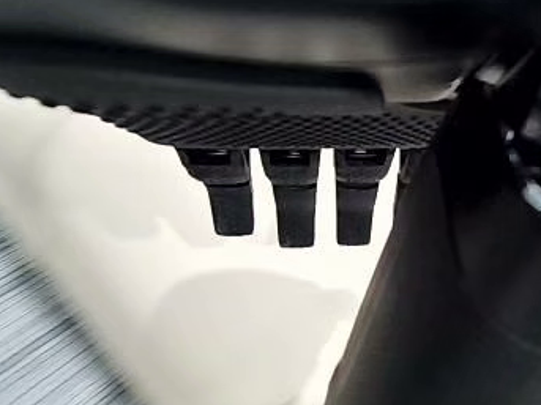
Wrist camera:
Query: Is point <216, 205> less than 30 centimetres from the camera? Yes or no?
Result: yes
